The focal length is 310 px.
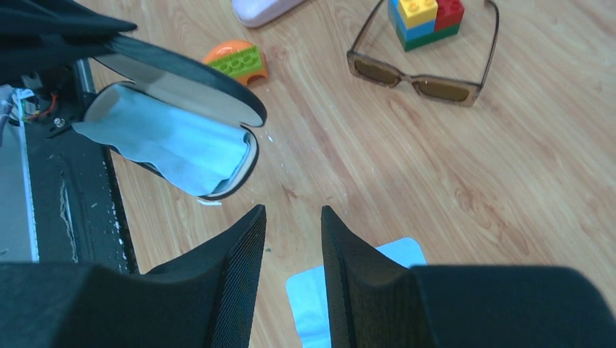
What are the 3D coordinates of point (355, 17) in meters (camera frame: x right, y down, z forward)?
(0.066, -0.205, 0.410)

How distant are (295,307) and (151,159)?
7.93 inches

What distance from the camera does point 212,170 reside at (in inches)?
8.45

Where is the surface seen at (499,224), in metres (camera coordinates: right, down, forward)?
(0.186, 0.050, 0.297)

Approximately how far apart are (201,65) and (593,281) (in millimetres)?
355

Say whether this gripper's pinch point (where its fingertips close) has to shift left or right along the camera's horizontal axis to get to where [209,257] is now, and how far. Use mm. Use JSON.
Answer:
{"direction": "left", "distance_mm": 20}

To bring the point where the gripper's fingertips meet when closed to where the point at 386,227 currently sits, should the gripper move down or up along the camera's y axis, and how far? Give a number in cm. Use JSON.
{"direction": "down", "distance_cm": 3.7}

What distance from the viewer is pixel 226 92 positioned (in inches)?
6.93

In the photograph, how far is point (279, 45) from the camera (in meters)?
0.425

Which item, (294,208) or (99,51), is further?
(294,208)

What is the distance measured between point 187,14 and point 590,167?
552mm

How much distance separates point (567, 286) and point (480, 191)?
12.35 inches

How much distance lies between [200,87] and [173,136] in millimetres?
61

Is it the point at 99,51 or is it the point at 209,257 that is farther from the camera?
the point at 99,51

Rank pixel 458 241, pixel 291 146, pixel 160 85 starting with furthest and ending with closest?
pixel 291 146
pixel 458 241
pixel 160 85

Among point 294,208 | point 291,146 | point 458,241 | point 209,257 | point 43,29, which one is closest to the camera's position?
point 209,257

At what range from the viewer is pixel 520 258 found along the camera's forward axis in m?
0.285

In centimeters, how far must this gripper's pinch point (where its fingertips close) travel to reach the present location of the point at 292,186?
20.9

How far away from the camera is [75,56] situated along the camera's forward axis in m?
0.190

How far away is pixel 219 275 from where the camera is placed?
0.237 feet

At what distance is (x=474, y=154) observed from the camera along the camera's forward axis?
32.2 centimetres

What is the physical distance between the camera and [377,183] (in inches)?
13.23

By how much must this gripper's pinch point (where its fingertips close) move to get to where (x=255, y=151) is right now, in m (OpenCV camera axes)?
(-0.029, -0.034, 0.067)

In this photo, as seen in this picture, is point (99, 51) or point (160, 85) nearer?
point (99, 51)

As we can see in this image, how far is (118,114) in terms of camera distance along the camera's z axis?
9.53 inches

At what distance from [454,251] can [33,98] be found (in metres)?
0.637

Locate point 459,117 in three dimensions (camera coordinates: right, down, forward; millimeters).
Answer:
(167, -60, 337)
